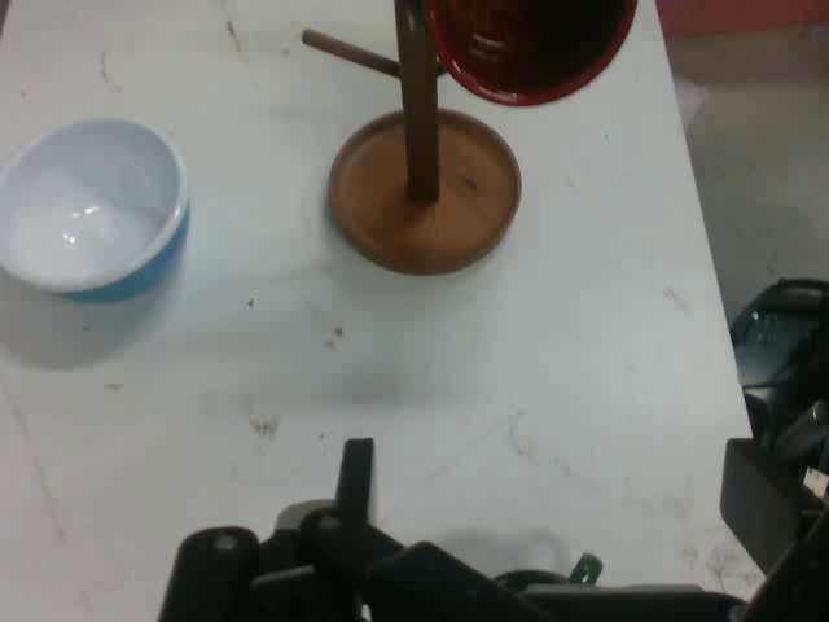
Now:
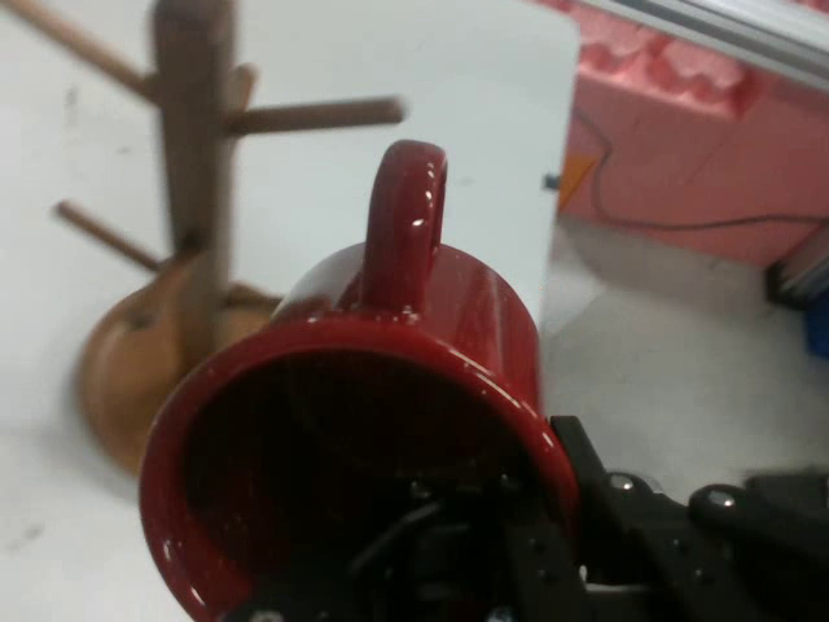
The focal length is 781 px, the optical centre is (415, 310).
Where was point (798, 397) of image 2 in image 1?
out of view
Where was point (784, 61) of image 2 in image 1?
out of view
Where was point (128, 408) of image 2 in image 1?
[373, 223]
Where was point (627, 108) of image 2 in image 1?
out of view
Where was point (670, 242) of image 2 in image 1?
[753, 28]
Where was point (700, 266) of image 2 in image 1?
[790, 39]
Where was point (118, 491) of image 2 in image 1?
[390, 285]
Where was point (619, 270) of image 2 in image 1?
[714, 70]
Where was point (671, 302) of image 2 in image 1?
[775, 81]
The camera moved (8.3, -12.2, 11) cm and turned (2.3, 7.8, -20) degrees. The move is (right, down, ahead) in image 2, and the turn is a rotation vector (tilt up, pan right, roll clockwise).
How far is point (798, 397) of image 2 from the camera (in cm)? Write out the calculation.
Same point in image 1: out of view, so can't triangulate
Estimated depth ≈ 130.0 cm
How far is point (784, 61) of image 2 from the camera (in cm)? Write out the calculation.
Same point in image 1: out of view, so can't triangulate
Estimated depth ≈ 95.5 cm
